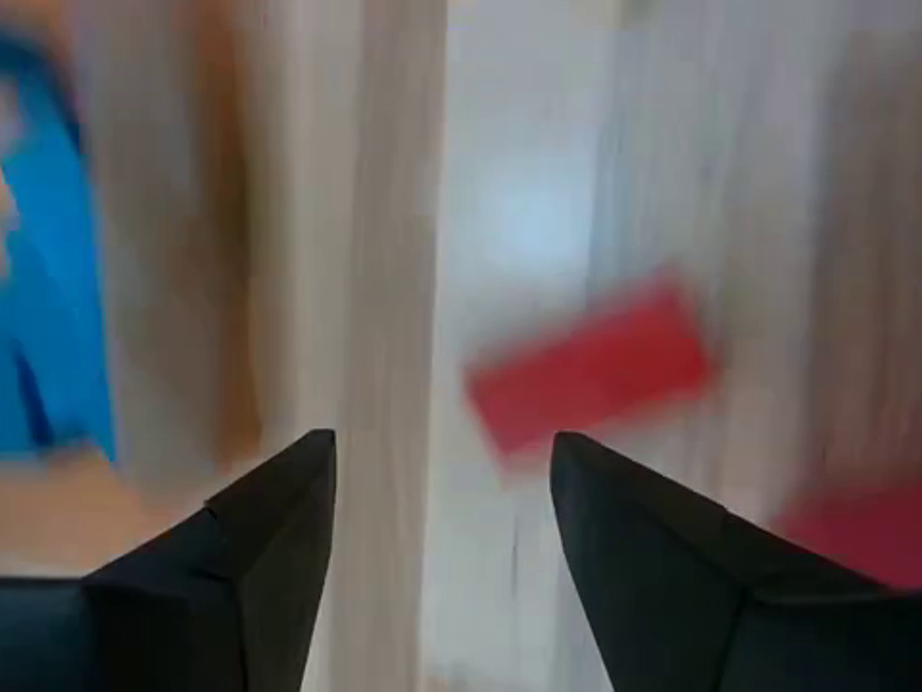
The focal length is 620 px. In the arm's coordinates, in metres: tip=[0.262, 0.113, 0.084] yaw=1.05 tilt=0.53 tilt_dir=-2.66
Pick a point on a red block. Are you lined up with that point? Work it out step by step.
Red block: at (592, 366)
Spot straight below the gripper: (533, 409)
Offset right in the picture ≈ 0.015 m
Offset up in the picture ≈ 0.012 m
Picture right, in the arm's axes = (cos(yaw), sin(yaw)) = (cos(1.05), sin(1.05)) = (0.498, 0.867)
Picture up, in the arm's axes = (-sin(yaw), cos(yaw)) = (-0.867, 0.498)
Move = offset right × picture right + offset up × picture up = 0.015 × (0.498, 0.867) + 0.012 × (-0.867, 0.498) = (-0.003, 0.019) m
Target = tip + move = (0.262, 0.113) + (-0.003, 0.019) = (0.259, 0.132) m
Length of the move = √((-0.003)² + 0.019²) = 0.019 m
Lined up (within 0.02 m)? 0.019 < 0.02, so yes
